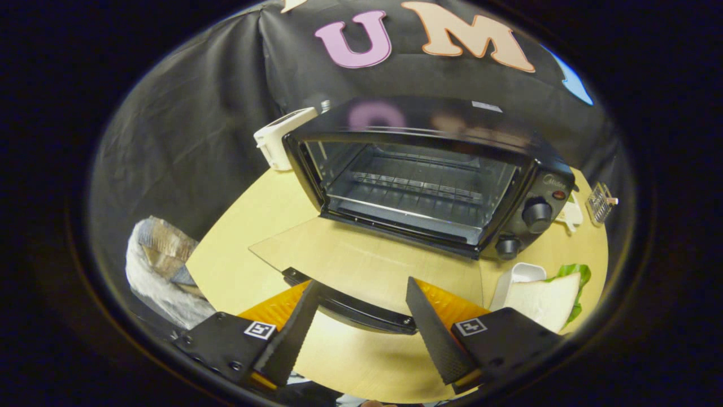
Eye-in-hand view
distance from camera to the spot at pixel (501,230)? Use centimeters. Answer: That's 16.7 cm.
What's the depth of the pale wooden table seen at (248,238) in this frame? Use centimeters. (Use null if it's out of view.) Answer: Estimated at 35.8 cm.
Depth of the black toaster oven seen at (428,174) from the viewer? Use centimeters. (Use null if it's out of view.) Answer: About 32.3 cm from the camera.
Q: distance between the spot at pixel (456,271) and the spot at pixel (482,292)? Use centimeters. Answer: They're about 5.7 cm apart.
